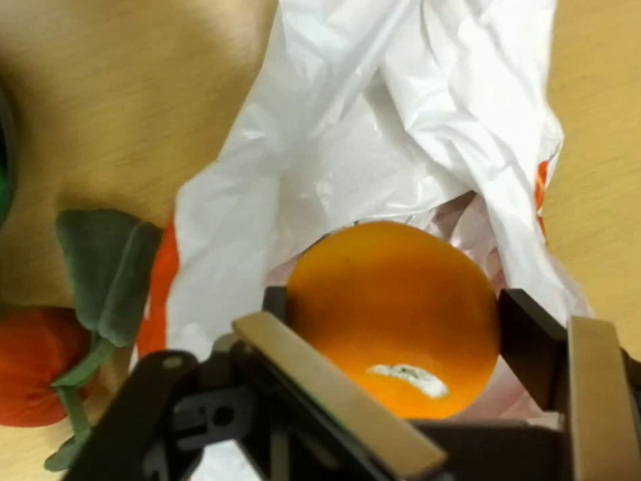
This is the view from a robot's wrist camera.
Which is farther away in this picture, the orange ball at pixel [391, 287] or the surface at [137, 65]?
the surface at [137, 65]

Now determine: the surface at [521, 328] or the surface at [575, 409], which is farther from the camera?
the surface at [521, 328]

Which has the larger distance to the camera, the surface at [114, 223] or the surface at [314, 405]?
the surface at [114, 223]

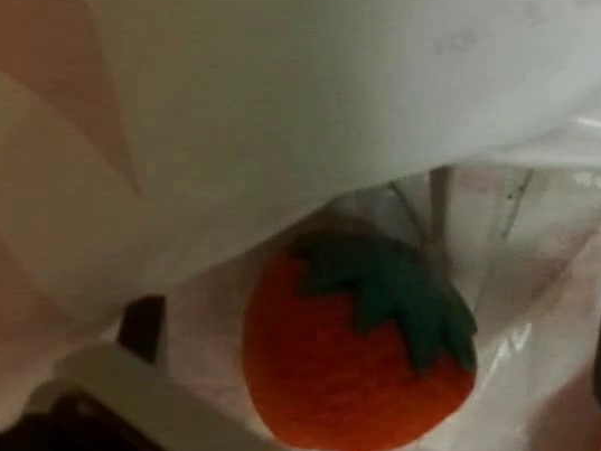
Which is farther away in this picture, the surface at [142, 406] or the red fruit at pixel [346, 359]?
the red fruit at pixel [346, 359]

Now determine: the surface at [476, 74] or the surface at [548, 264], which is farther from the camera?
the surface at [548, 264]

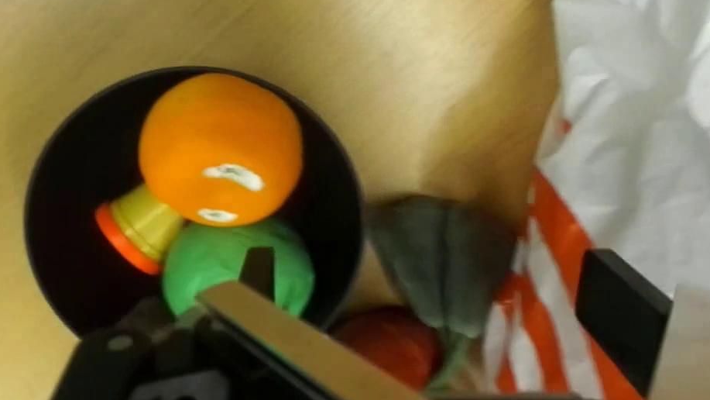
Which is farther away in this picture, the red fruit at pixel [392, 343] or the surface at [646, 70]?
the red fruit at pixel [392, 343]

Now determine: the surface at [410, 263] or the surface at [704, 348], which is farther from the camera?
the surface at [410, 263]

